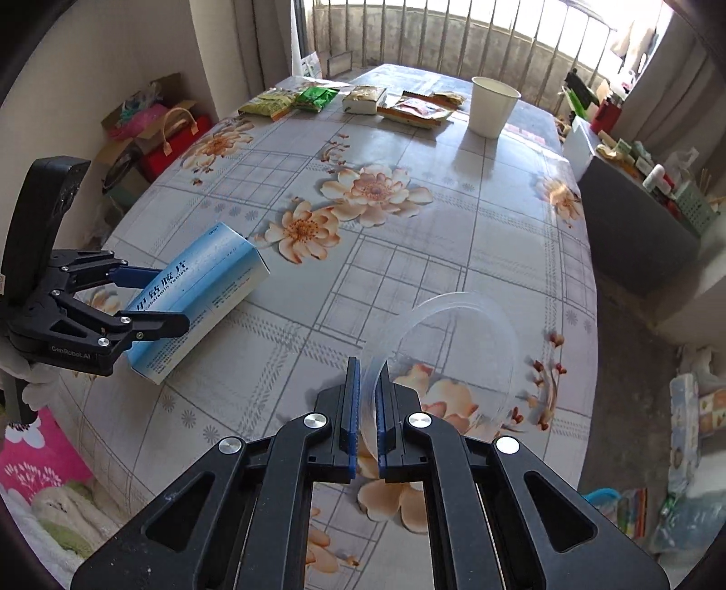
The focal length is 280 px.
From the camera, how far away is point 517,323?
20.4cm

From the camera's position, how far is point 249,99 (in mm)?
972

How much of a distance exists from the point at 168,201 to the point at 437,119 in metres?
0.381

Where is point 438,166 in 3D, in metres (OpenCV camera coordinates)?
(0.079, -0.156, 0.295)

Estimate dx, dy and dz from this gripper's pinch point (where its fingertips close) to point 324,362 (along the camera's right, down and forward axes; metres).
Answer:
(-0.034, 0.008, 0.060)

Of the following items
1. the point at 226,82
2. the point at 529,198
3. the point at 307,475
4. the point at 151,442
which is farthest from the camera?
the point at 226,82

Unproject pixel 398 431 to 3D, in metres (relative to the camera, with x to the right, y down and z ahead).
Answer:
(0.008, 0.040, 0.078)

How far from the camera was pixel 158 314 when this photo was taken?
0.427ft

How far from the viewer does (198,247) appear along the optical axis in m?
0.171

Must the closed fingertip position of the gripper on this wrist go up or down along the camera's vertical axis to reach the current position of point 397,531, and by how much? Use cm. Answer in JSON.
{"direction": "down", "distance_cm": 11.2}

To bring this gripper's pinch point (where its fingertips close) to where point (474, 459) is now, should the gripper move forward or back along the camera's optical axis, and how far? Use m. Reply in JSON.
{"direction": "back", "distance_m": 0.061}

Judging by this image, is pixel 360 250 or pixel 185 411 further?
pixel 360 250

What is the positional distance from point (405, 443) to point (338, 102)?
0.488m

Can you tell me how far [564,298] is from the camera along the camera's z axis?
21.5cm

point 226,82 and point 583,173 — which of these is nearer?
point 583,173

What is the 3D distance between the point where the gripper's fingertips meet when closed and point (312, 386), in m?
0.070

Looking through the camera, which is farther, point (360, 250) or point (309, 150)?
point (309, 150)

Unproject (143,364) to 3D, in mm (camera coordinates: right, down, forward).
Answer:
(-154, 44, 138)

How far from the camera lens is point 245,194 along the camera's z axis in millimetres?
268

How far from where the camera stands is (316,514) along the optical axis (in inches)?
5.46

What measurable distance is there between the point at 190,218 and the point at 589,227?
1069mm

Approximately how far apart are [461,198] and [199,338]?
0.897ft

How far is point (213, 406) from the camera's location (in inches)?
6.69

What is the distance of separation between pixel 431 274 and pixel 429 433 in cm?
16.6

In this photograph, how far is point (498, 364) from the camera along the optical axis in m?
0.188

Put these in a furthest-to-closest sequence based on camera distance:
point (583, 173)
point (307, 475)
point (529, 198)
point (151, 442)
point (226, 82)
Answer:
point (226, 82) → point (583, 173) → point (529, 198) → point (151, 442) → point (307, 475)

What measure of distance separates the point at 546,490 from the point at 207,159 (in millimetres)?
449
